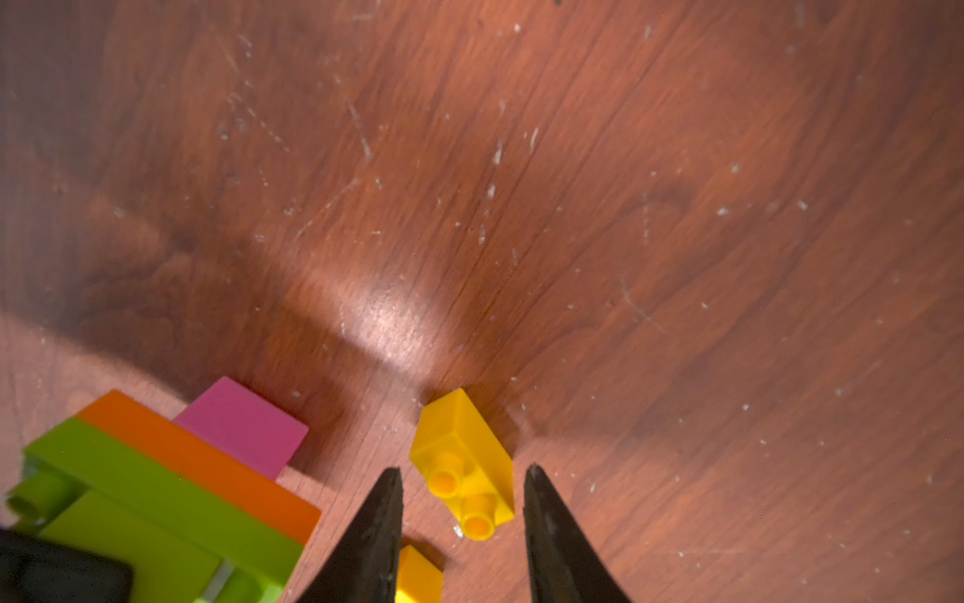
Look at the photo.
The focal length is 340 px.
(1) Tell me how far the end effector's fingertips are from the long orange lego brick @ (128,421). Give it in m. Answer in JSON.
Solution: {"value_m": 0.089}
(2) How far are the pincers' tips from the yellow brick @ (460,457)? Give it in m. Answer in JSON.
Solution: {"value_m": 0.013}
